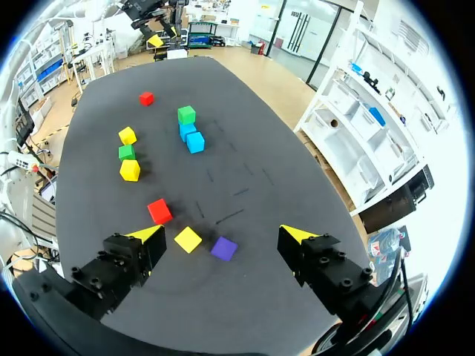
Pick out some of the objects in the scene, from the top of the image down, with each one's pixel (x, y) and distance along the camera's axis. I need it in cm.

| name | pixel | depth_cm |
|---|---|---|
| red cube | [146, 99] | 37.0 |
| white storage bin | [344, 99] | 94.2 |
| green cube | [186, 115] | 31.0 |
| white storage bin | [326, 124] | 120.7 |
| blue cube | [185, 130] | 32.4 |
| yellow cube | [127, 136] | 28.8 |
| blue cube | [195, 142] | 31.2 |
| green cube | [125, 152] | 26.7 |
| yellow cube | [130, 170] | 24.9 |
| red cube | [160, 213] | 22.4 |
| yellow cube | [188, 239] | 21.2 |
| purple cube | [224, 248] | 21.4 |

